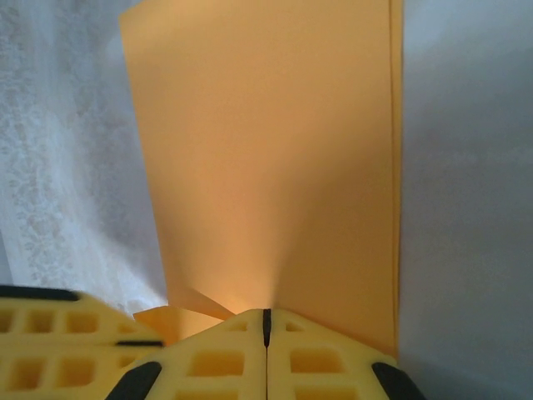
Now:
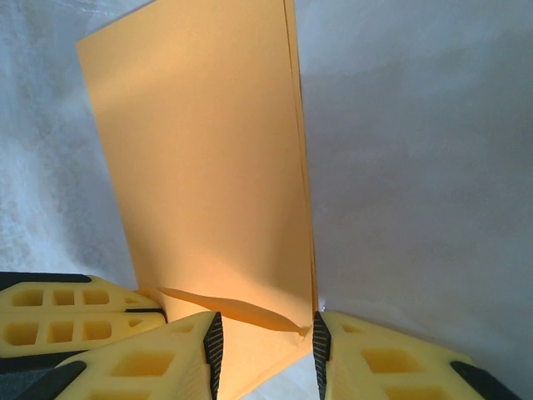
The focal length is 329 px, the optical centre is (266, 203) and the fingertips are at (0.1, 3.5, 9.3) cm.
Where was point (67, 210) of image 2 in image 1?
[100, 194]
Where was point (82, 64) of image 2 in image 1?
[123, 39]
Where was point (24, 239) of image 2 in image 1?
[55, 215]
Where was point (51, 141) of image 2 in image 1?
[89, 119]
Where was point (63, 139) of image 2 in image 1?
[102, 118]
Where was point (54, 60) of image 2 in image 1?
[99, 32]
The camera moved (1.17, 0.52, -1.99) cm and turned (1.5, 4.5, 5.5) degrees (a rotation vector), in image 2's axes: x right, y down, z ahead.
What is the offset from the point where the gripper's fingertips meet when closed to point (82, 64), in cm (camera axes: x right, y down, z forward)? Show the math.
Match in image 1: (123, 39)
Lens distortion: small
Without the rotation = (123, 39) rotated by (-1.5, -4.5, -5.5) degrees = (78, 59)
Shift in y = 59 - 64 = -5 px, too small to triangulate
Depth: about 14.1 cm
Right of the camera = (x - centre x) * depth / focal length = (82 - 266) * 14.1 / 329 = -7.9 cm
Down from the camera = (y - centre y) * depth / focal length = (64 - 203) * 14.1 / 329 = -6.0 cm
From the fingertips = (right, down, depth) - fingertips = (-7.9, -6.0, 14.1) - (0.1, 3.5, 9.3) = (-8.0, -9.5, 4.8) cm
Would closing now pinch that exact spot? no
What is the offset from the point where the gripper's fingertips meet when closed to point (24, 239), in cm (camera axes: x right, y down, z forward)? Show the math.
Match in image 1: (55, 215)
Lens distortion: small
Without the rotation = (55, 215) rotated by (-1.5, -4.5, -5.5) degrees = (19, 247)
Shift in y = 247 - 239 = 8 px, too small to triangulate
Depth: about 26.5 cm
Right of the camera: about -19.8 cm
Down from the camera: about 2.9 cm
From the fingertips = (right, down, depth) - fingertips = (-19.8, 2.9, 26.5) - (0.1, 3.5, 9.3) = (-19.9, -0.6, 17.2) cm
Would closing now pinch that exact spot? no
